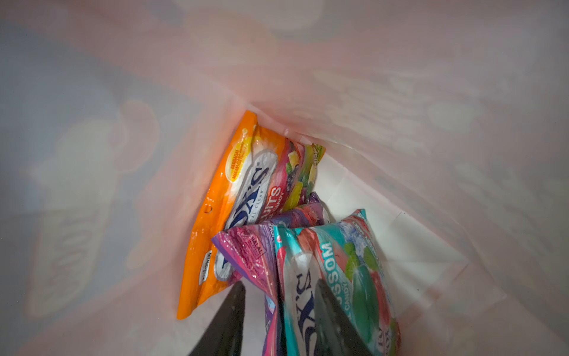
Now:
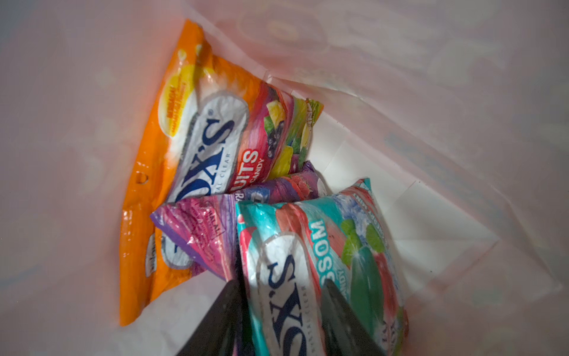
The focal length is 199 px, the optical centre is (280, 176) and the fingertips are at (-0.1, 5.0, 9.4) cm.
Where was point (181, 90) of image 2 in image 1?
[243, 151]
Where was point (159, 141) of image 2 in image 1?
[223, 184]
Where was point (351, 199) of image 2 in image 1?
[351, 226]
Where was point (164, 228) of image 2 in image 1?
[221, 249]
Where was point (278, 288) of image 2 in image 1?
[301, 294]
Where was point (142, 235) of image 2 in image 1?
[200, 251]
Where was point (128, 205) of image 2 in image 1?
[196, 228]
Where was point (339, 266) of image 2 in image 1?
[343, 280]
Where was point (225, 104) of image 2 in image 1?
[266, 157]
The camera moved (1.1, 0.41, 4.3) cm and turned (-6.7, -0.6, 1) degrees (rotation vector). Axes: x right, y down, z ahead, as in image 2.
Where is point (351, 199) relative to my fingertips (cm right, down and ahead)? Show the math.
Same point in image 1: (351, 226)
Lens distortion: small
With the camera's turn undone = (351, 226) rotated by (6.7, 0.6, -1) degrees = (352, 201)
Shift in y = 201 − 199 = 2 px, too small to triangulate
Estimated depth ≈ 13.3 cm
Right of the camera = (x − centre x) × depth / focal length = (351 − 280) × 13.3 / 199 = 4.7 cm
Down from the camera = (y − centre y) × depth / focal length = (199 − 176) × 13.3 / 199 = 1.5 cm
From the fingertips = (right, down, depth) − fingertips = (4.7, 1.5, 13.3) − (-0.1, 5.0, 9.4) = (4.8, -3.5, 3.9) cm
Is that point where the fingertips would close? no
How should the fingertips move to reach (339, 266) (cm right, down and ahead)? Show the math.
Same point in image 1: (343, 280)
Lens distortion: small, but non-square pixels can throw off triangulation
Estimated depth ≈ 10.0 cm
Right of the camera ≈ 3.0 cm
Down from the camera ≈ 4.2 cm
From the fingertips = (right, down, depth) − fingertips = (3.0, 4.2, 10.0) − (-0.1, 5.0, 9.4) = (3.1, -0.8, 0.6) cm
Is that point where the fingertips would close? maybe
